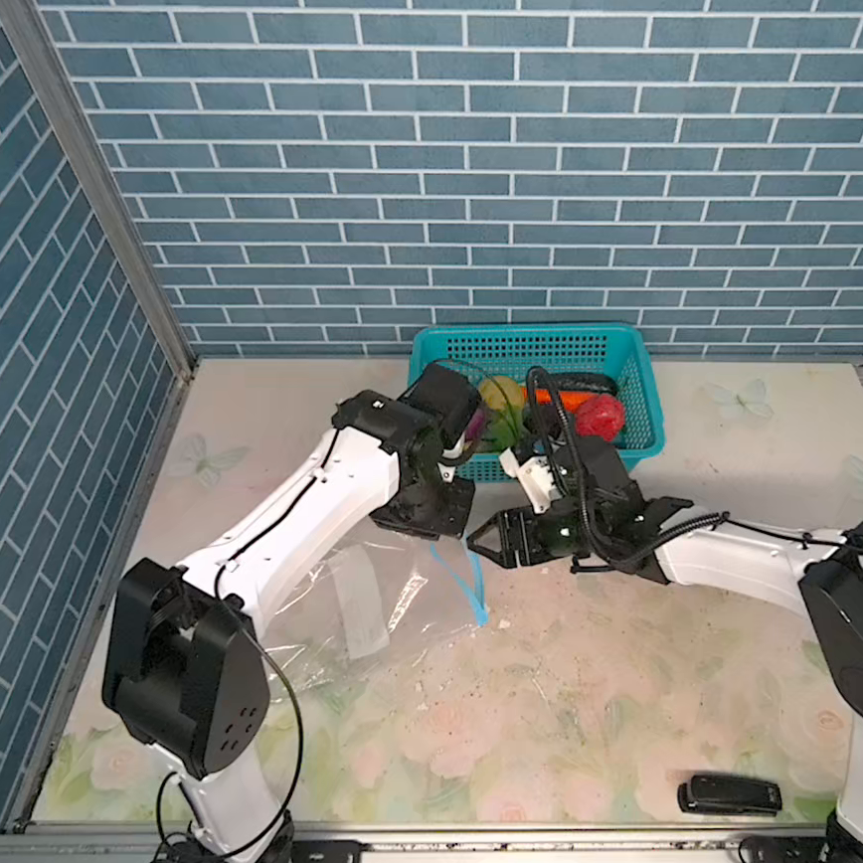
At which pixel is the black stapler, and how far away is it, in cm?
(738, 792), 78.4 cm
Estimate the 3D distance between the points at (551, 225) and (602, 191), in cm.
8.7
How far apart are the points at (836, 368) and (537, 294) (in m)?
0.521
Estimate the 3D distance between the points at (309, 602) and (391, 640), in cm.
14.2
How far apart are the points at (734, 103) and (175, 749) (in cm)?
92.1
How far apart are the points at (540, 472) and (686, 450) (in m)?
0.357
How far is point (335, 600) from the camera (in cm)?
92.3
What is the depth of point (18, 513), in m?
0.846
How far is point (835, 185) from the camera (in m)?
1.022
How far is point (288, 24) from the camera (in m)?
0.850
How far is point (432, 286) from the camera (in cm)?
116.4
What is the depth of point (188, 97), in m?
0.918
